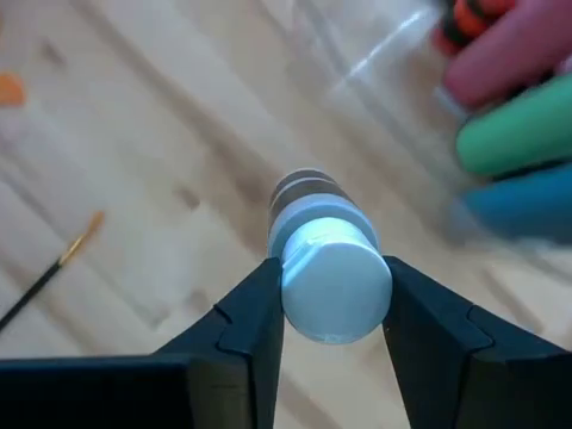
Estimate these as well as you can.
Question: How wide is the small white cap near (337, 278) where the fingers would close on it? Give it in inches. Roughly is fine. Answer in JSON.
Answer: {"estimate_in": 1}

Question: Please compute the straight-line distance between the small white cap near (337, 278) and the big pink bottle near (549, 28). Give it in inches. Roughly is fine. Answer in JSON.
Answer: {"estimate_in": 9}

